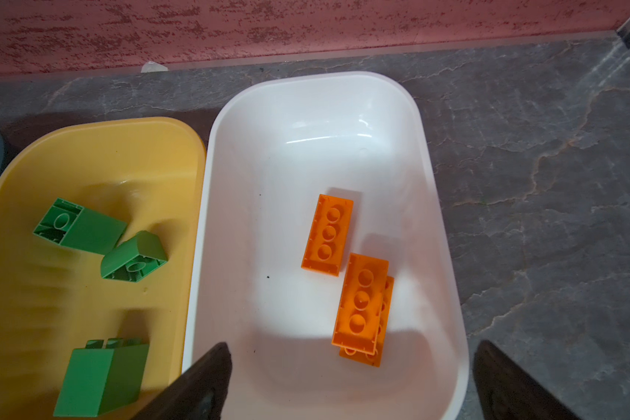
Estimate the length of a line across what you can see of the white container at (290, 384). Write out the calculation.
Physical size ~ 16.4 cm
Edges: (194, 258), (450, 258)
Size in pixels = 450 - 194 = 256 px
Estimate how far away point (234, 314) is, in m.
0.188
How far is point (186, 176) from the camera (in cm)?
25.2
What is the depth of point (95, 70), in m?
0.338
